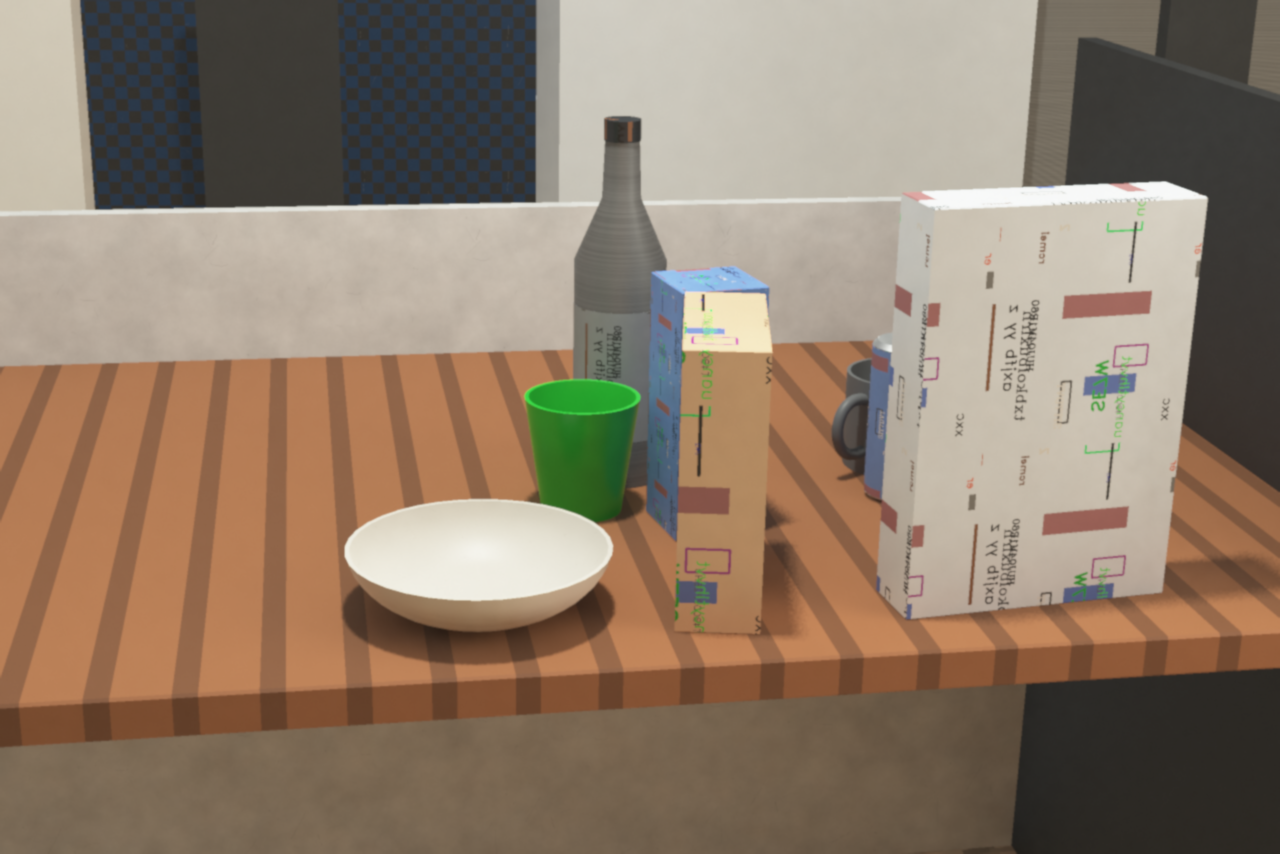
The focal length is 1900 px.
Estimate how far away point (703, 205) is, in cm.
194.2
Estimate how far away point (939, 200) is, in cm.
126.6
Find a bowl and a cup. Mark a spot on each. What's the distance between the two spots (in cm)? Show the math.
Bowl: pixel (478, 562), depth ≈ 139.6 cm
Cup: pixel (582, 444), depth ≈ 146.8 cm
Difference across the image ≈ 11.4 cm
Depth difference = 146.8 − 139.6 = 7.2 cm
Straight-line distance = √(difference across the image² + depth difference²) = √(11.4² + 7.2²) = 13.5 cm
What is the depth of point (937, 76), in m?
3.486
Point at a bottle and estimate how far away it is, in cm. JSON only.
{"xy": [618, 283], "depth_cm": 151.9}
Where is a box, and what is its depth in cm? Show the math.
Position in the image: (723, 462)
Edge pixels: (718, 632), (728, 293)
Size in pixels = √((728 − 718)² + (632 − 293)²) = 339 px
Real size ≈ 24.4 cm
Depth = focal length × real size / size in pixels = 1900 × 24.4 / 339 = 136.8 cm
